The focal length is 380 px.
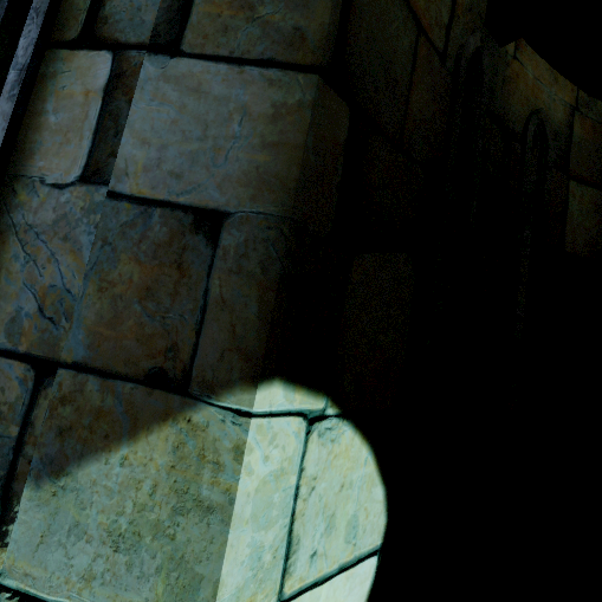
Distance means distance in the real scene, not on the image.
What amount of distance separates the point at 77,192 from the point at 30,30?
71 centimetres

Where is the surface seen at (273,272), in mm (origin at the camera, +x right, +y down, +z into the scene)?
(-83, -94, 1220)

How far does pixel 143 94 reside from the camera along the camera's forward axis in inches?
55.0

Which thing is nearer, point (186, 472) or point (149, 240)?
point (186, 472)

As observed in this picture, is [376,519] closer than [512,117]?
Yes

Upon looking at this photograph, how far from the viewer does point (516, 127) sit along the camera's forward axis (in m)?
2.54

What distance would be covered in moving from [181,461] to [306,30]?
1.51 m

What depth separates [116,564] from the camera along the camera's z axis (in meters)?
1.19

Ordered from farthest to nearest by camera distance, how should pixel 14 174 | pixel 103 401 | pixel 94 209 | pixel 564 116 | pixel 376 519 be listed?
pixel 564 116 → pixel 376 519 → pixel 14 174 → pixel 94 209 → pixel 103 401

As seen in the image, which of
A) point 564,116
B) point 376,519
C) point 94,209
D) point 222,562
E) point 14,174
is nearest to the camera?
point 222,562

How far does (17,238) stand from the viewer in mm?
1421

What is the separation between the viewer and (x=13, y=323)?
1.37 meters

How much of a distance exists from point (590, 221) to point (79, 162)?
352cm

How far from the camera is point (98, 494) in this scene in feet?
4.04

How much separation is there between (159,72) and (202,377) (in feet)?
3.65

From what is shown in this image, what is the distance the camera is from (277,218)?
124cm

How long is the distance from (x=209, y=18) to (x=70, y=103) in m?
0.61

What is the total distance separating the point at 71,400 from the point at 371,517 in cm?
129

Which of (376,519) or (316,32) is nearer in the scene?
(316,32)

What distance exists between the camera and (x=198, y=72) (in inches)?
53.9

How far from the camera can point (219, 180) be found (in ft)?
4.26

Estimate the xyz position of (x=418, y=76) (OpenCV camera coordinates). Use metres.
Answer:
(0.59, -1.13, 1.80)

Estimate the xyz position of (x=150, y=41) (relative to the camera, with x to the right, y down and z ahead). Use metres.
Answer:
(-0.56, -0.97, 1.42)
